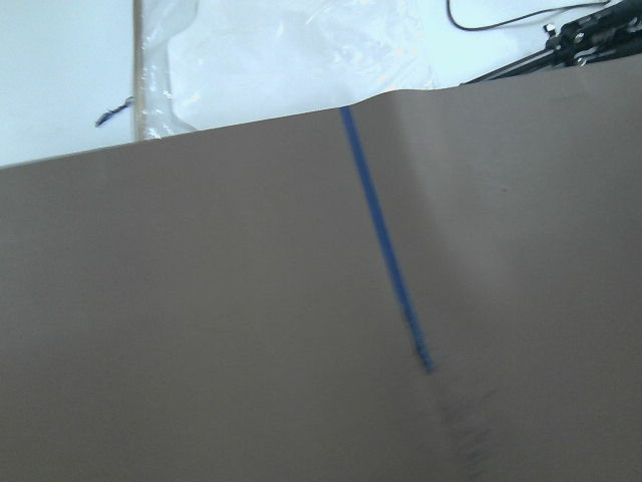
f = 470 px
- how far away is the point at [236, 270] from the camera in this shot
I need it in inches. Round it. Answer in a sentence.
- From where the picture was taken, the point at [236, 270] is about 16 inches away.
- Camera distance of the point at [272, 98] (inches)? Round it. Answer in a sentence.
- Seen from the camera, the point at [272, 98] lies at a depth of 22 inches.
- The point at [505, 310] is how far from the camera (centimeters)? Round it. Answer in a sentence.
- The point at [505, 310] appears at a camera distance of 39 centimeters.
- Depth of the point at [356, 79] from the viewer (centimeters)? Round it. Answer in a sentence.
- Along the camera's viewing axis, the point at [356, 79] is 57 centimeters out.
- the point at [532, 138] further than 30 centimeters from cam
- yes
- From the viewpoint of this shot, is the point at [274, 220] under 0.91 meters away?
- yes
